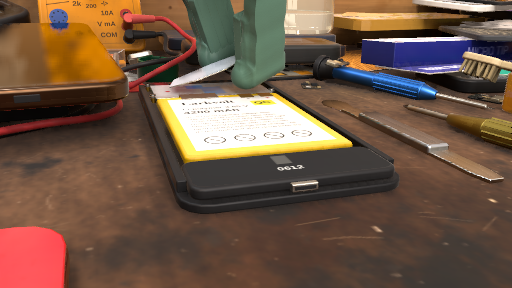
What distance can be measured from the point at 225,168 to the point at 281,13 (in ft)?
0.337

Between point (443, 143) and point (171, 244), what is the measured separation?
116 mm

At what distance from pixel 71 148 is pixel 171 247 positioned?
84 millimetres

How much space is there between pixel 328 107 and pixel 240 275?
6.07 inches

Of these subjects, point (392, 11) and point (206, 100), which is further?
point (392, 11)

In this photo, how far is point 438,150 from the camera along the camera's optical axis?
0.179m

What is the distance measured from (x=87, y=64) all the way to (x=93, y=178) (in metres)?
0.076

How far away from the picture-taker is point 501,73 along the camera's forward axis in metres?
0.293

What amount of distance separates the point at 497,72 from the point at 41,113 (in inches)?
8.90

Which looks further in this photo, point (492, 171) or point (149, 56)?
point (149, 56)

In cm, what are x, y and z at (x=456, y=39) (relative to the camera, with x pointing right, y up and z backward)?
(13.9, 7.2, -32.5)

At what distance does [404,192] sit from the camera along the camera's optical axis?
146mm

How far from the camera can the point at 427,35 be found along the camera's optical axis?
1.719 feet

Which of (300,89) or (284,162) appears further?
(300,89)

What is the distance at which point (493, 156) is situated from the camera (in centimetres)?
17.9

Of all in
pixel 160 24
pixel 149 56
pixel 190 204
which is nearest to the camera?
pixel 190 204

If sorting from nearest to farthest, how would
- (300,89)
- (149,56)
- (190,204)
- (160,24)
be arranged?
(190,204)
(300,89)
(149,56)
(160,24)

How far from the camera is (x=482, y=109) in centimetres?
24.7

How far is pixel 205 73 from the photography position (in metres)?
0.240

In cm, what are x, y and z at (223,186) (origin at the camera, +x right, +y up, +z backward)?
(-0.9, -1.2, -13.1)

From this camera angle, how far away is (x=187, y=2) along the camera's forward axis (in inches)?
9.68

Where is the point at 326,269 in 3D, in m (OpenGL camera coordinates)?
(0.016, -0.028, -0.106)

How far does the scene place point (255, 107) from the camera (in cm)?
21.2
